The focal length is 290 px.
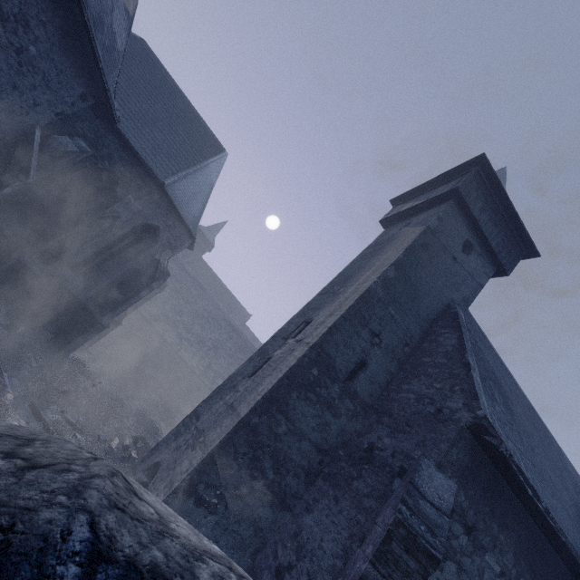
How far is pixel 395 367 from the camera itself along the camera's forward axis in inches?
323

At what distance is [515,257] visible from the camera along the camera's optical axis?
34.8ft

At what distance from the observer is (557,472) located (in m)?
10.1

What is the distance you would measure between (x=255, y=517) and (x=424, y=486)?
3762mm

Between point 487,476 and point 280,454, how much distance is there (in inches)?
168

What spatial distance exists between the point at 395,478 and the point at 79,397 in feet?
34.5

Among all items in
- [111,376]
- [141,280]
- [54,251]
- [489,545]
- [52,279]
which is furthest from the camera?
[111,376]

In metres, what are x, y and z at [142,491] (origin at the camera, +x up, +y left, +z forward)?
(-0.70, 0.51, 1.00)

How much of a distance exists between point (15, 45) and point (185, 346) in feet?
72.0

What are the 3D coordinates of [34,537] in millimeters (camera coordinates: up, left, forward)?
(-506, 521, 592)

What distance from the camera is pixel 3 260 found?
31.0ft

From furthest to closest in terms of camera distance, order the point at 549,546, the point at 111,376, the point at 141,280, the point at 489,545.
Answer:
the point at 111,376 → the point at 141,280 → the point at 549,546 → the point at 489,545

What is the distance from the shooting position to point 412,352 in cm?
851

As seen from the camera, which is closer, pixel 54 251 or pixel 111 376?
pixel 54 251

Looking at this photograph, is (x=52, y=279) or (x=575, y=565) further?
(x=52, y=279)

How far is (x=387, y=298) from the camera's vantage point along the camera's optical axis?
27.4 ft

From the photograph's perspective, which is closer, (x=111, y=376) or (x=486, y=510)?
(x=486, y=510)

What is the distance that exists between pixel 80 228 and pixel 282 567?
1087 centimetres

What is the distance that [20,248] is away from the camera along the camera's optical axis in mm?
9680

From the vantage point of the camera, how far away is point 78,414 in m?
9.86

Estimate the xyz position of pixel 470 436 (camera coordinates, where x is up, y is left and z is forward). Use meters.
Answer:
(-2.89, -3.58, 5.73)

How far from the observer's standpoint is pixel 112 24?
818 centimetres

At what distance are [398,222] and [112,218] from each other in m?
11.0
